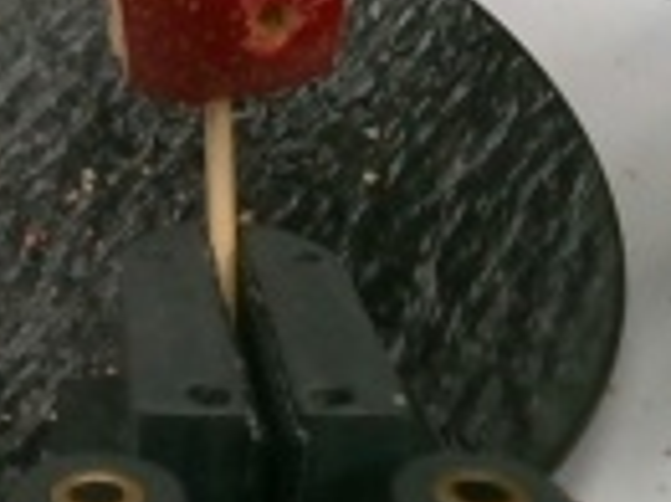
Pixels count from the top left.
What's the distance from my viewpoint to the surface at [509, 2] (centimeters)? Roughly 31.7 cm
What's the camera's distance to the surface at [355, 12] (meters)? Roughly 0.263 m
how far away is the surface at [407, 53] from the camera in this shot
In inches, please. Roughly 10.1 in
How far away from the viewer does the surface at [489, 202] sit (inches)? Roughly 9.0 in
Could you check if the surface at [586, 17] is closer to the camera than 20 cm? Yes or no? No
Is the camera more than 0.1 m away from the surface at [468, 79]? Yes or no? Yes
